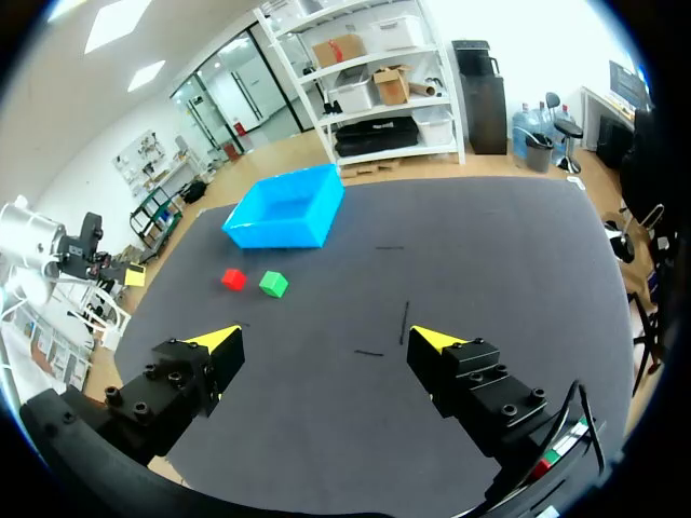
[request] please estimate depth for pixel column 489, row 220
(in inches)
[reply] around 12 in
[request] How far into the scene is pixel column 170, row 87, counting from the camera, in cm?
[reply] around 307 cm
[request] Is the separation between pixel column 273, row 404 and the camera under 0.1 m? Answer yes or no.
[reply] no
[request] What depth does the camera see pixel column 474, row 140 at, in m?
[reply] around 1.44 m
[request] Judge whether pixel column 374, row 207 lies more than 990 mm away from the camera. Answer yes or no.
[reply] no
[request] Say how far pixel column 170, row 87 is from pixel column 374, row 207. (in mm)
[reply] around 5784 mm
